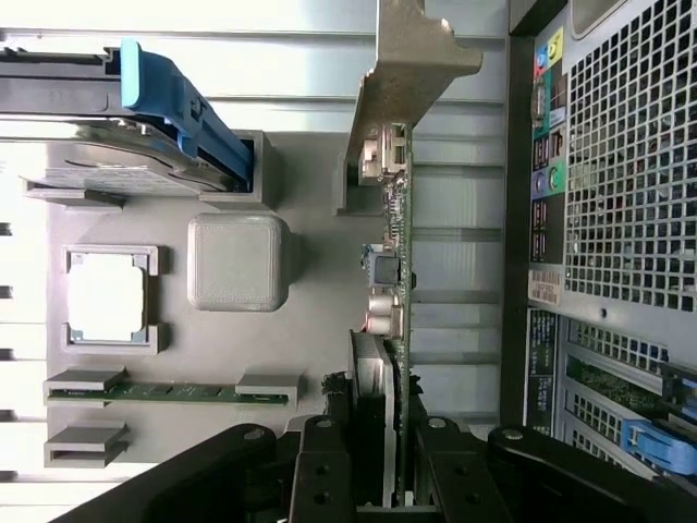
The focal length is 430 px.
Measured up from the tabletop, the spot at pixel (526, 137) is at 0.020 meters.
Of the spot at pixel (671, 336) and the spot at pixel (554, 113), the spot at pixel (671, 336) is higher.
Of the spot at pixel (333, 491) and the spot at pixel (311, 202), the spot at pixel (333, 491) is higher.
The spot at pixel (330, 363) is 0.000 meters above the tabletop.
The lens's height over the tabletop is 0.268 meters.
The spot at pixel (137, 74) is 0.163 meters above the tabletop.
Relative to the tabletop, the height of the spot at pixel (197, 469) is 0.183 meters.
